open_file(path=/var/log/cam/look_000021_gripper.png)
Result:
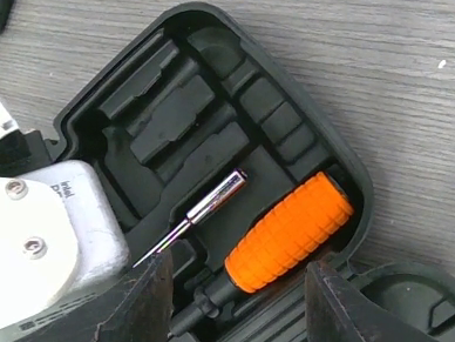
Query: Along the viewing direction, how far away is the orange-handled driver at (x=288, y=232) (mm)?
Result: Close to 224 millimeters.
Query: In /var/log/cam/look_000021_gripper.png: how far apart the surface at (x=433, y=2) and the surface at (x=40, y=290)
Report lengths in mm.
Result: Estimated: 201 millimeters.
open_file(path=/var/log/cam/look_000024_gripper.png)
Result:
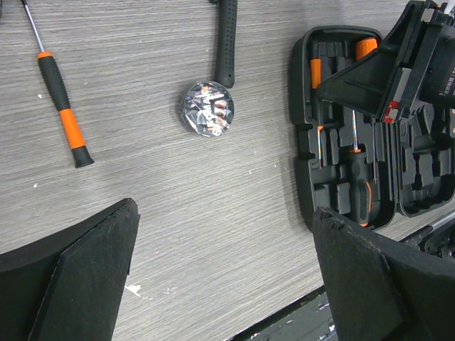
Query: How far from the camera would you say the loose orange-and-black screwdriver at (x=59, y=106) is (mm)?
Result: 249 millimeters or so.
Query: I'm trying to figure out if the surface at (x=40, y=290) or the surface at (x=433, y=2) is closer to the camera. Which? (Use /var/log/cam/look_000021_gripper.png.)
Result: The surface at (x=40, y=290), by the look of it.
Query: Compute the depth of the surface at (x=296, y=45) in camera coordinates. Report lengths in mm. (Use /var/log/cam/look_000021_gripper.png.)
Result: The depth is 253 millimeters.
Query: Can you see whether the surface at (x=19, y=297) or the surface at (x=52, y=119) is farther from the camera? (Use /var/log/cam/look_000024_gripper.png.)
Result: The surface at (x=52, y=119) is further away.
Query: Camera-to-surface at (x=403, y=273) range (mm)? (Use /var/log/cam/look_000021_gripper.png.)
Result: 218 millimeters from the camera.
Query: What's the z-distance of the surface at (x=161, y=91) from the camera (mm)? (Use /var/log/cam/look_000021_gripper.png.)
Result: That's 256 millimeters.
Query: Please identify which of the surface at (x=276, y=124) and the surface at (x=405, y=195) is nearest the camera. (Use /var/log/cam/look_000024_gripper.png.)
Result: The surface at (x=276, y=124).
